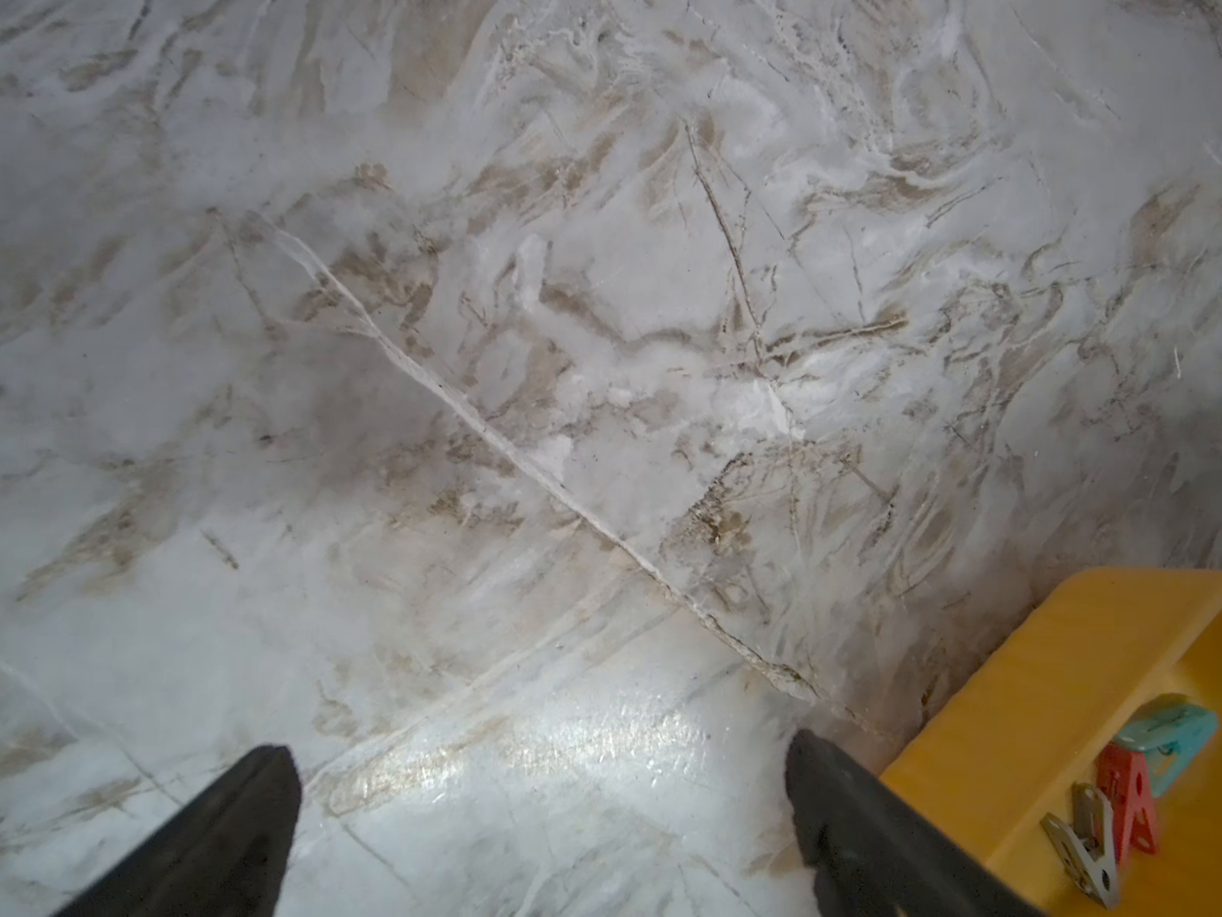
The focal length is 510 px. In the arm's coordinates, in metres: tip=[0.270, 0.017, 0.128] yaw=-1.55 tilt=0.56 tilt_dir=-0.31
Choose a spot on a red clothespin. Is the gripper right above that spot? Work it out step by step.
Red clothespin: at (1124, 781)
Going straight down, the gripper lands at: (487, 627)
Offset right in the picture ~ 0.317 m
Offset up in the picture ~ -0.083 m
Picture right, in the arm's axes = (cos(yaw), sin(yaw)) = (cos(-1.55), sin(-1.55)) = (0.021, -1.000)
Picture up, in the arm's axes = (-sin(yaw), cos(yaw)) = (1.000, 0.021)
Move = offset right * picture right + offset up * picture up = 0.317 * (0.021, -1.000) + (-0.083) * (1.000, 0.021) = (-0.076, -0.319) m
Goal = tip + move = (0.270, 0.017) + (-0.076, -0.319) = (0.194, -0.302) m
Distance to move = sqrt((-0.076)**2 + (-0.319)**2) = 0.328 m
Lined up (within 0.02 m)? 0.328 >= 0.02, so no
